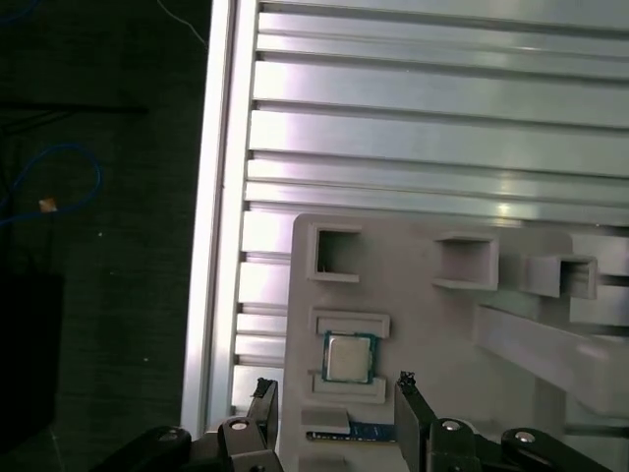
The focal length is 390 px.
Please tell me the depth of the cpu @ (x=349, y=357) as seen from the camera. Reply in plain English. 28.1 cm, roughly.
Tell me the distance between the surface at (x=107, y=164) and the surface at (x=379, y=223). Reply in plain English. About 110.6 cm, straight-line.
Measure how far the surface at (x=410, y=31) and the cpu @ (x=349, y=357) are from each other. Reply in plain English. Close to 25.9 cm.
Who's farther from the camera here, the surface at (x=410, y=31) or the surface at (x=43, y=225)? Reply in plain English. It's the surface at (x=43, y=225).
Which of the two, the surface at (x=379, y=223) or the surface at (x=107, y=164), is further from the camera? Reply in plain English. the surface at (x=107, y=164)
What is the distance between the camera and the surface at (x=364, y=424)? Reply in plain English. Looks like 29.0 cm.
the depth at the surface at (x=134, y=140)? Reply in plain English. 115.5 cm, roughly.
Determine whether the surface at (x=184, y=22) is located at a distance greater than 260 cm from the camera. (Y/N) N
